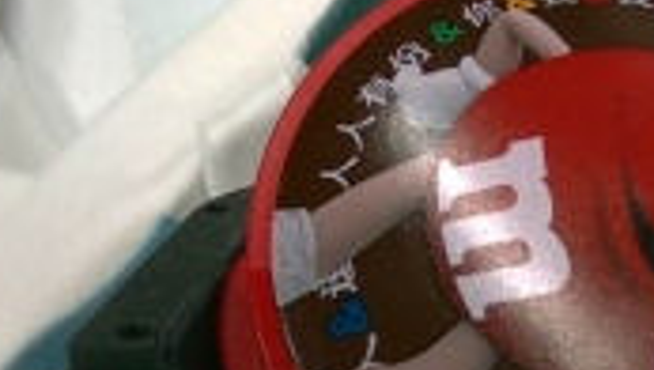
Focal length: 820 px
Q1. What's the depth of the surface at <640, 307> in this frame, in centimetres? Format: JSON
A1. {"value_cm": 6.8}

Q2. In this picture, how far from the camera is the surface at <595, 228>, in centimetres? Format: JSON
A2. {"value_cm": 7.2}

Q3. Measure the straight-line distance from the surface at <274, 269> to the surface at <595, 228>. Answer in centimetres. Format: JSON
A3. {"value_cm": 2.9}

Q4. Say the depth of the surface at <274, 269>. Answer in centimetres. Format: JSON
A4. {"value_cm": 7.5}

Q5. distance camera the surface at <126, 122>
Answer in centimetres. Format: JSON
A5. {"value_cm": 24.4}

